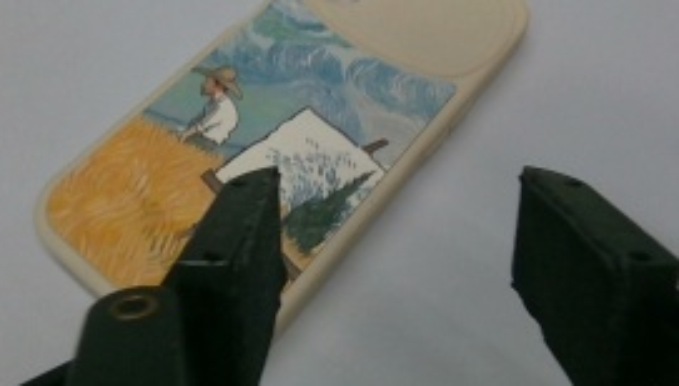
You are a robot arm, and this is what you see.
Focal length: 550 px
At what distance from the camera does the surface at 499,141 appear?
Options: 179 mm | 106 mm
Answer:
179 mm
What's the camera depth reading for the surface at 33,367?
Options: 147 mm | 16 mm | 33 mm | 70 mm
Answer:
147 mm
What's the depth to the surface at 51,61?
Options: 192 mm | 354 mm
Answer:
192 mm
